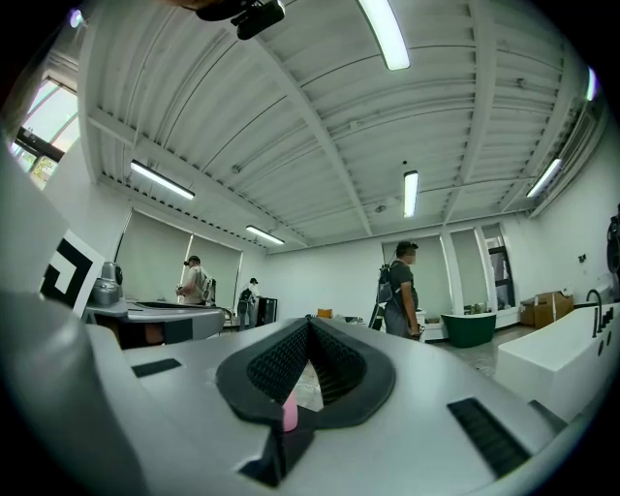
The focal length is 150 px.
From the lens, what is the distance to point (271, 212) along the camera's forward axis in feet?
10.510

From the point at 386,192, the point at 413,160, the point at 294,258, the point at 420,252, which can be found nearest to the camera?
the point at 413,160

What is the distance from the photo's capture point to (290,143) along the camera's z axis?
1615 mm

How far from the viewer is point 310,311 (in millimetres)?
4060

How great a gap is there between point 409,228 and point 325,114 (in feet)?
10.502

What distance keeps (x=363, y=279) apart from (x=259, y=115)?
3878 millimetres

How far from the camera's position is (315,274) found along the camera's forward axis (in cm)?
437.2

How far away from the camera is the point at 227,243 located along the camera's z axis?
423.5cm

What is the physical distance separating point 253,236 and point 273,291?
1.979m

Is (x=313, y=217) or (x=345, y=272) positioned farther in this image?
(x=345, y=272)

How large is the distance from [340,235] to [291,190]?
2.186 metres

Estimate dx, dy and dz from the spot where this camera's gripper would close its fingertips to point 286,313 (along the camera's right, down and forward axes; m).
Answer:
(-0.786, 2.073, 4.273)

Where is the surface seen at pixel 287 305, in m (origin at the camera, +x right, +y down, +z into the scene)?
(-0.767, 1.892, 4.461)

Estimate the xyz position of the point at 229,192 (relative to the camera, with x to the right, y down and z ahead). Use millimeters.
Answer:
(-1482, -985, 2350)

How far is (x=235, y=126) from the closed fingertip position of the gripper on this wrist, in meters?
2.099

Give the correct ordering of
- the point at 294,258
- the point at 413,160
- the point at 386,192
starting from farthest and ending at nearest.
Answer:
the point at 294,258
the point at 386,192
the point at 413,160

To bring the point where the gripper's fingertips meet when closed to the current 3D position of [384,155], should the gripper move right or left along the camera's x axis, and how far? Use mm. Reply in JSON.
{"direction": "right", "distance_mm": 1003}

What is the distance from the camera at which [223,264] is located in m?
4.157

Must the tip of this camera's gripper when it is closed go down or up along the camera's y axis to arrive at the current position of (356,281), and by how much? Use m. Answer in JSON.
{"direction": "down", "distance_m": 0.872}

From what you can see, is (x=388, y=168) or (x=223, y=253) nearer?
(x=388, y=168)

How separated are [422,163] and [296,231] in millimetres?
3265

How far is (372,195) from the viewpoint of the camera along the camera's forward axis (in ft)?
8.248

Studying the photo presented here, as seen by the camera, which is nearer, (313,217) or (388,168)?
(388,168)

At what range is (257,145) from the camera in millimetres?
1611

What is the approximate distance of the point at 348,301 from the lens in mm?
3670

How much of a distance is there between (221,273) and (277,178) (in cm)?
348.7

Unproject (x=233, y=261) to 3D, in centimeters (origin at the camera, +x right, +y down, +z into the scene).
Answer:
(-255.0, 47.5, 448.6)
